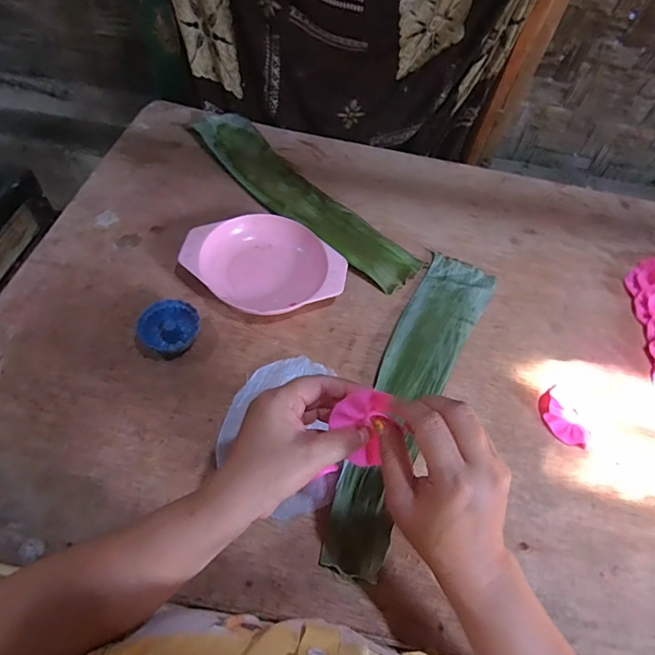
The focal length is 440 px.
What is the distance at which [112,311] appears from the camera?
48.2 cm

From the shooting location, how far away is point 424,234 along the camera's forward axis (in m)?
0.609

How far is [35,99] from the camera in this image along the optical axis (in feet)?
2.746

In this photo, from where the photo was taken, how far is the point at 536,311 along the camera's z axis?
552 mm

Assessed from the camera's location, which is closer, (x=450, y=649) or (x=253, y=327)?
(x=450, y=649)

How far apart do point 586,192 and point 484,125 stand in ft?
0.626

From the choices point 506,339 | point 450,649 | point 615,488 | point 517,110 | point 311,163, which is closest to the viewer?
point 450,649

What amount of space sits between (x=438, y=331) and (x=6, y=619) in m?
0.448

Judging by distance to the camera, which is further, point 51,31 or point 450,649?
point 51,31

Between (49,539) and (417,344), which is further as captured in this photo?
(417,344)

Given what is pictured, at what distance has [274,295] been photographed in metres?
0.526

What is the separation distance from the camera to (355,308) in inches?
20.63

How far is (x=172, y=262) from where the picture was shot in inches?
20.60

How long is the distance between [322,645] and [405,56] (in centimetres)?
67.0

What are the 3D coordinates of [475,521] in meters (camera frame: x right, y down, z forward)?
(0.089, 0.116, 0.260)

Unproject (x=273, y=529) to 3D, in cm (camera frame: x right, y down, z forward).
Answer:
(-4.8, 18.0, 38.4)

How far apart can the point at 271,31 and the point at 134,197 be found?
0.293 m

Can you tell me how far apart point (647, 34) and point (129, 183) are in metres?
0.784

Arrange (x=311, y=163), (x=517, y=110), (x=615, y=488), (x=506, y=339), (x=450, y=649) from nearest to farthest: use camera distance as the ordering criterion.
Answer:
1. (x=450, y=649)
2. (x=615, y=488)
3. (x=506, y=339)
4. (x=311, y=163)
5. (x=517, y=110)

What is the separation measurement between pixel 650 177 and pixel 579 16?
341 millimetres

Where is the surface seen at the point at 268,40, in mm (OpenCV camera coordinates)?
(-81, -395, 610)

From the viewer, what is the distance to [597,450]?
17.81 inches

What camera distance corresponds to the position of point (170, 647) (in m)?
0.252
